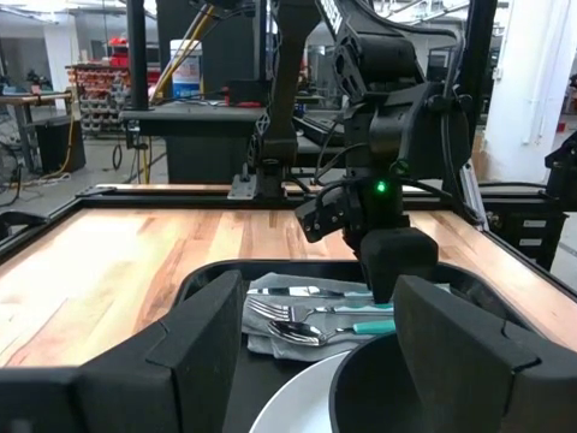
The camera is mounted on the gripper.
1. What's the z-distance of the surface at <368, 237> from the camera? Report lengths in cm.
34.6
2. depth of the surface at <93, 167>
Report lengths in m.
4.395
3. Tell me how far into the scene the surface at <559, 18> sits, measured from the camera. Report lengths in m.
3.281
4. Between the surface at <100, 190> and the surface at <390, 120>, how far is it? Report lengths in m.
0.731
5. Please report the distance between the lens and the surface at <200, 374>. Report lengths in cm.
7.0
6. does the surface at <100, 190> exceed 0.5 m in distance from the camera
yes
